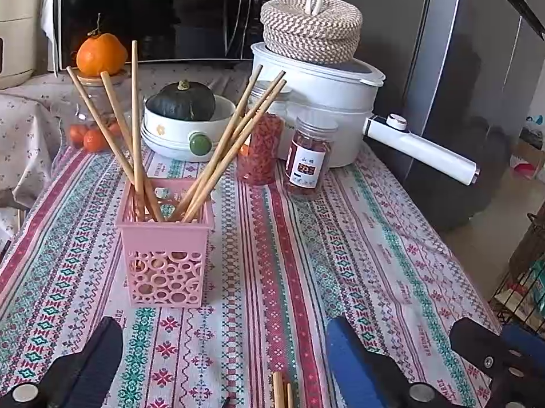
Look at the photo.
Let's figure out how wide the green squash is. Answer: That'd be about 10.3cm.
